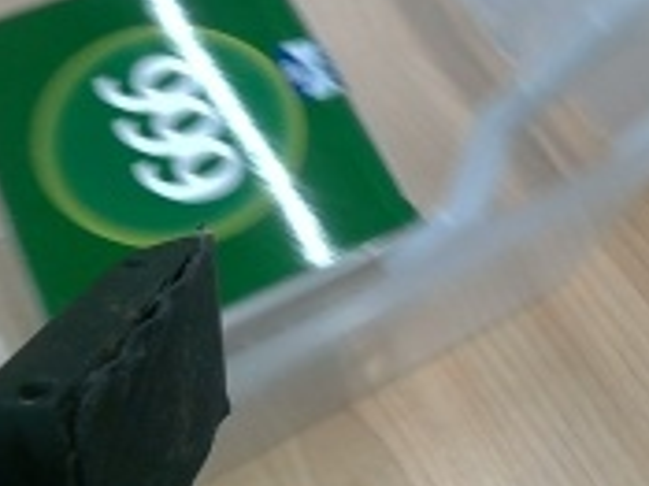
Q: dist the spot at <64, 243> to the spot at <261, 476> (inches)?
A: I get 3.4 in.
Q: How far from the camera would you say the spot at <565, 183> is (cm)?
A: The camera is 26.2 cm from the spot at <565, 183>.
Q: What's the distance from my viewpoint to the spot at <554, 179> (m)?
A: It's 0.262 m away.
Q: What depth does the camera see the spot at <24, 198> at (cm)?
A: Around 24.7 cm.
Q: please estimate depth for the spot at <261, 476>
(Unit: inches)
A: Looks like 8.8 in.
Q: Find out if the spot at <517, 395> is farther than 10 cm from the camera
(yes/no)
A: Yes.
